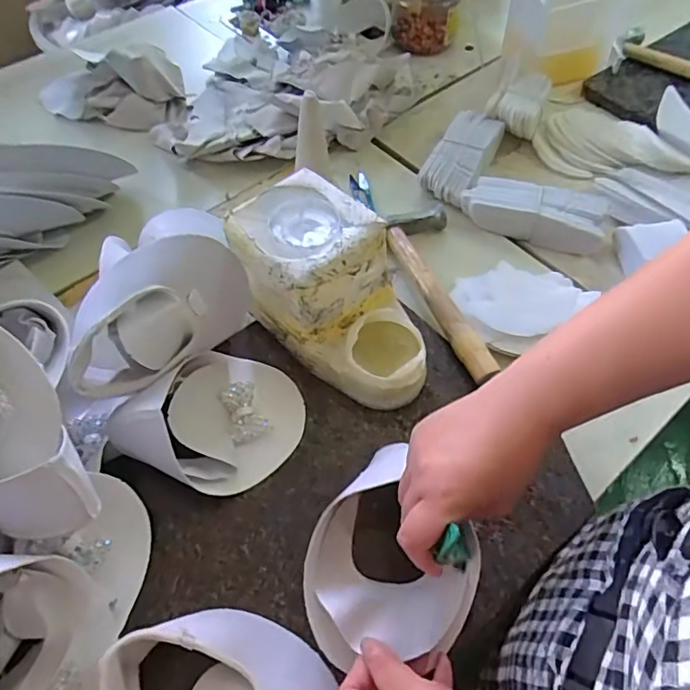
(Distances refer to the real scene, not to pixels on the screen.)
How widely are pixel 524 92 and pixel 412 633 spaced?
0.636 meters

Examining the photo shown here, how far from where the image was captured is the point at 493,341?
540 mm

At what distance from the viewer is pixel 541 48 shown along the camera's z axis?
81.0 centimetres

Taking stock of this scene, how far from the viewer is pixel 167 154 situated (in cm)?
72.4

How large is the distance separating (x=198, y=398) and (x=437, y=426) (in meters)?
0.234

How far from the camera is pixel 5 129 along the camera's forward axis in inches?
29.94

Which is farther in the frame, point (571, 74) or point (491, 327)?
point (571, 74)

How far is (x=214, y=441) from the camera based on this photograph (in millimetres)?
477

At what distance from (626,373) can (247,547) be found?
308 mm

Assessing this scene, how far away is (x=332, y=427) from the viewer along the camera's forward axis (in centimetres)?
49.8

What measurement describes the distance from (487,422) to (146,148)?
2.025ft

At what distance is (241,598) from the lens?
42.1 cm

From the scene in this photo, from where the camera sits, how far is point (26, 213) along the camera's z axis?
1.893ft

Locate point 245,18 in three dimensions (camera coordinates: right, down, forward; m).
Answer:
(-0.166, -0.544, 0.909)

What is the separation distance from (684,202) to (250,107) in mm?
558

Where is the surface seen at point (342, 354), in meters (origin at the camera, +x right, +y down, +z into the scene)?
(-0.002, 0.008, 0.488)

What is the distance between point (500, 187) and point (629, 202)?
153 mm

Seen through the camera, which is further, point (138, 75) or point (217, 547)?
point (138, 75)

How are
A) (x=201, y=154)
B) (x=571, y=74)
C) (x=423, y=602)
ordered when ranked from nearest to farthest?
(x=423, y=602)
(x=201, y=154)
(x=571, y=74)

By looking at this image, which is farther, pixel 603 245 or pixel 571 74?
pixel 571 74

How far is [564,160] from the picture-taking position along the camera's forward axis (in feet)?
2.295

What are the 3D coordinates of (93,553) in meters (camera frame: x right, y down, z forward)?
(-0.191, 0.159, 0.415)

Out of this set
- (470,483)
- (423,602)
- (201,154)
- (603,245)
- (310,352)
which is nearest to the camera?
(470,483)
